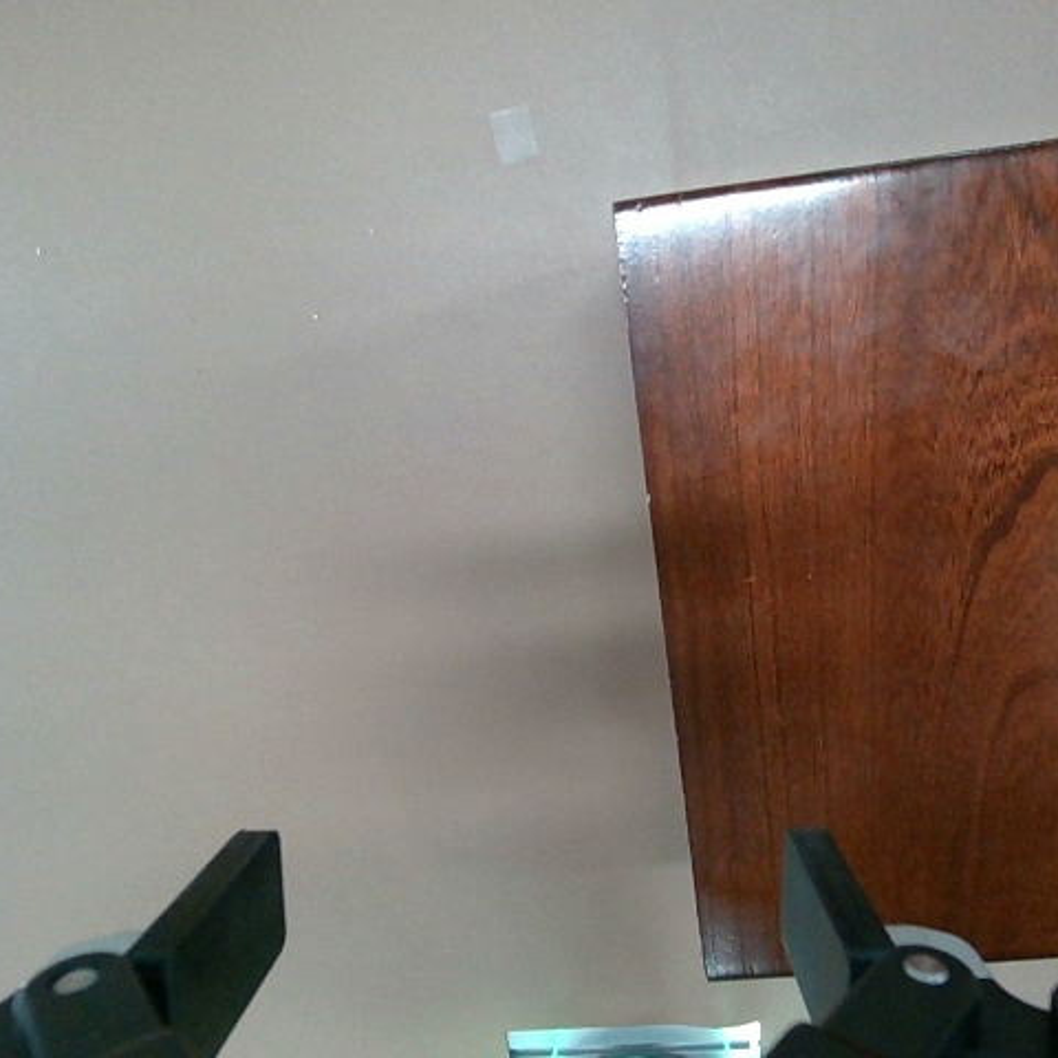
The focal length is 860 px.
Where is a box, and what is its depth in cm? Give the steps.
Location: (955, 530)
Edge pixels: (949, 159), (1045, 956)
Size in the image = √((1045 - 949)² + (956 - 159)²) = 803 px
Real size ≈ 34.0 cm
Distance = focal length × real size / size in the image = 860 × 34.0 / 803 = 36.4 cm
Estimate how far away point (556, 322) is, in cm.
53.4
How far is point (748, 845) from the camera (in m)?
0.38
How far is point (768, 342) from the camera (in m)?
0.33
